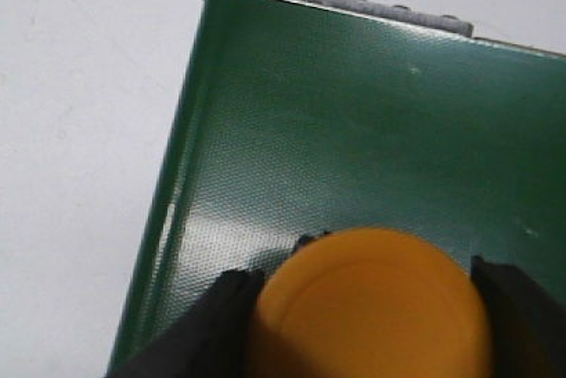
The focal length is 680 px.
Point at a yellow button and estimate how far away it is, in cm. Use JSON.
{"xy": [370, 348], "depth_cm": 10.5}
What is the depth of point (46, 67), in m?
0.26
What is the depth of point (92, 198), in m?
0.25
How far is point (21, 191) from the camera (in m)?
0.25
